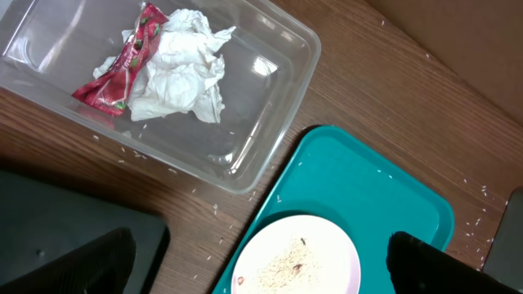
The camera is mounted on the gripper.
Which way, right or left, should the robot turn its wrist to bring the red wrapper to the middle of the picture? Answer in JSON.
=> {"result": "left"}
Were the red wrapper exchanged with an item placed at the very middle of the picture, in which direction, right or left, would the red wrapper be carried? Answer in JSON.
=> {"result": "right"}
